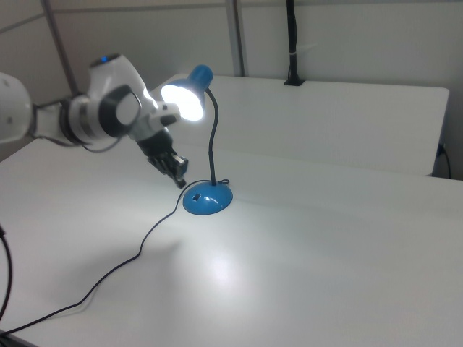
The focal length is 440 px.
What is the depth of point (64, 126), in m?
0.84
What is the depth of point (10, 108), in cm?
61.7
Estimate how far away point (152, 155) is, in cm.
97.6
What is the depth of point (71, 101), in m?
0.84
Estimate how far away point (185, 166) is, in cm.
100.7
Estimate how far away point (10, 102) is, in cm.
61.7
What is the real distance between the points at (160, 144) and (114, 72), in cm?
18.9
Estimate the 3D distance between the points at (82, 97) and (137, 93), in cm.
10.7
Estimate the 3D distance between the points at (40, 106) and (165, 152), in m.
0.27
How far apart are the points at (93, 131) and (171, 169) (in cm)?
24.4
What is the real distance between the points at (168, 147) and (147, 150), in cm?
4.6
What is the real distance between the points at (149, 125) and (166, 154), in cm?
8.8
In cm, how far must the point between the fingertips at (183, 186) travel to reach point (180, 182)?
2.5
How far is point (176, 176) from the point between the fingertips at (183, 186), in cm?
5.0
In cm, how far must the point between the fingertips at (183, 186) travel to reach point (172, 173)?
6.5
